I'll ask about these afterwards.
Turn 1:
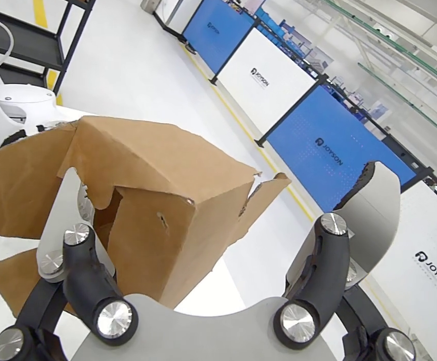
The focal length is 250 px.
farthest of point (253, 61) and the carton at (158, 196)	point (253, 61)
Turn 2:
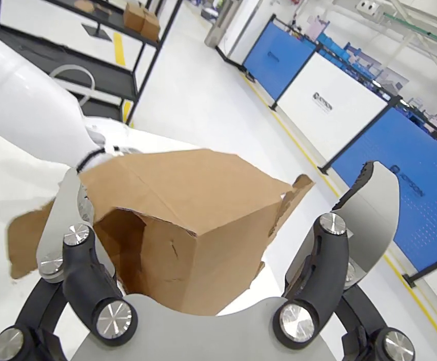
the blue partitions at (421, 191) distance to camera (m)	2.26
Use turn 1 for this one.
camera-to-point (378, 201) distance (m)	0.09
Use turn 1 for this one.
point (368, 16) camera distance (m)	3.99
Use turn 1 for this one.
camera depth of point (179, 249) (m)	0.13
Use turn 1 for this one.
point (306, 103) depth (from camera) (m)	2.74
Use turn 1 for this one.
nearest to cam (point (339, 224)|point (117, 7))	point (339, 224)
